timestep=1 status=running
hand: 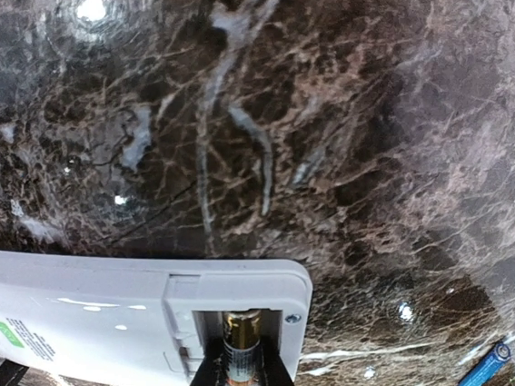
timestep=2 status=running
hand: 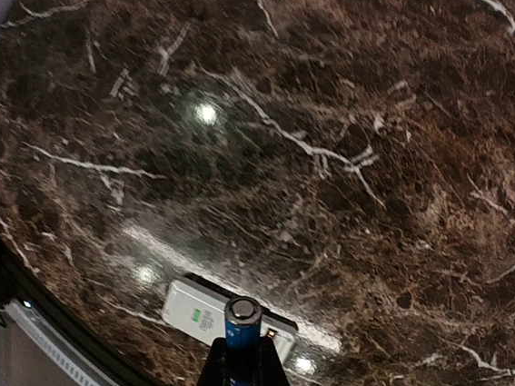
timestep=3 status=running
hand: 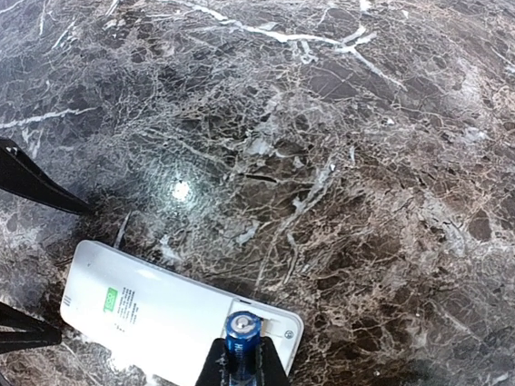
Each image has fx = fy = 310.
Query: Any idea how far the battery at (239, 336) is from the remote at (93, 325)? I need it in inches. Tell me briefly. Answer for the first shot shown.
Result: It comes to 1.5 inches.
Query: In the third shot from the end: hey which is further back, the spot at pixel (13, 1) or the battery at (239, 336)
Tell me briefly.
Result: The more distant is the battery at (239, 336).
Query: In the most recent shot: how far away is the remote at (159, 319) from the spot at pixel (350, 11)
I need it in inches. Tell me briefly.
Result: Around 9.2 inches.
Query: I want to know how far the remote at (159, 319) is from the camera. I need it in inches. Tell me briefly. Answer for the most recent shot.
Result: Around 5.6 inches.
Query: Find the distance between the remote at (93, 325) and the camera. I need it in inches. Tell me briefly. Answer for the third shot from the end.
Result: Roughly 2.7 inches from the viewpoint.
